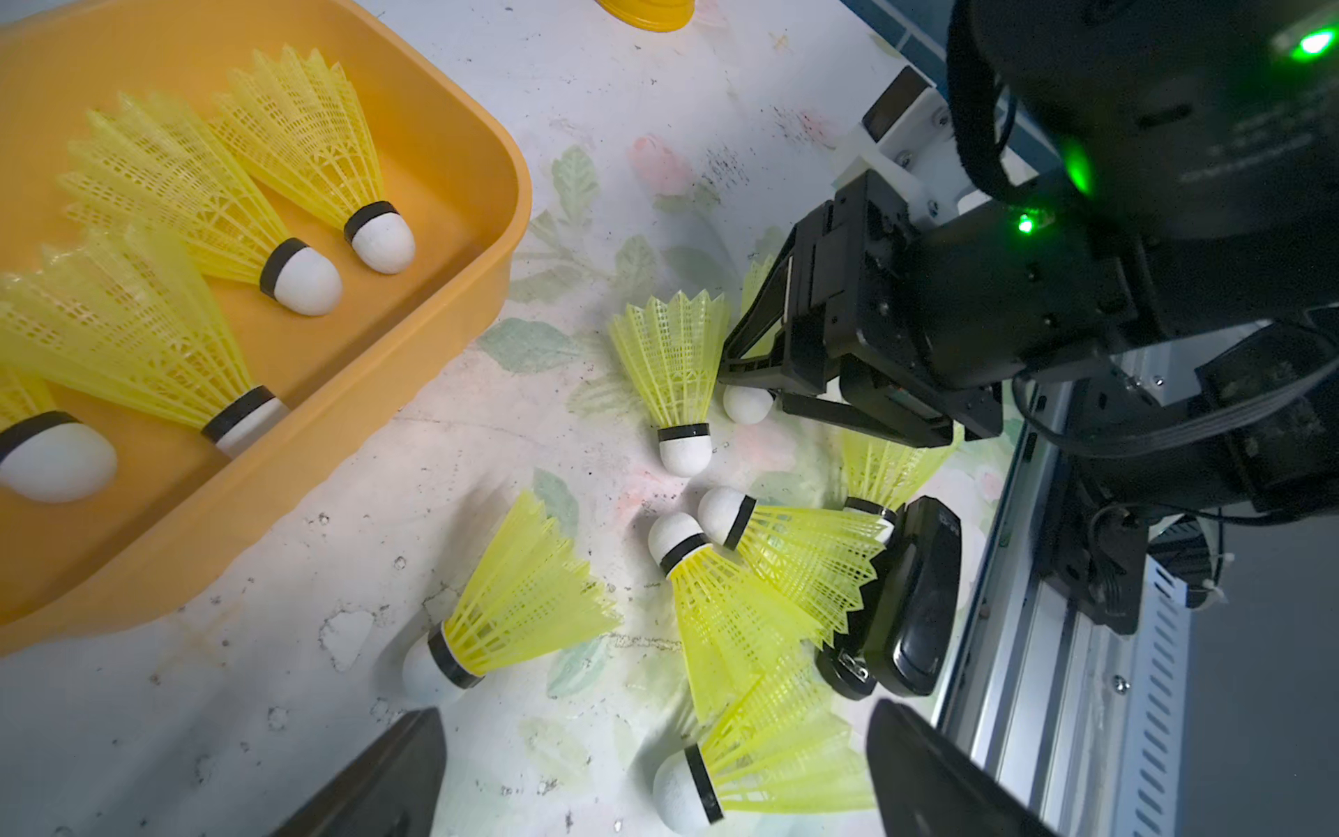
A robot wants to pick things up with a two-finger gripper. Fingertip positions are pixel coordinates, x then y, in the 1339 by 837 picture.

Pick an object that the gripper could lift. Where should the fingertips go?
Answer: [[470, 518], [524, 693]]

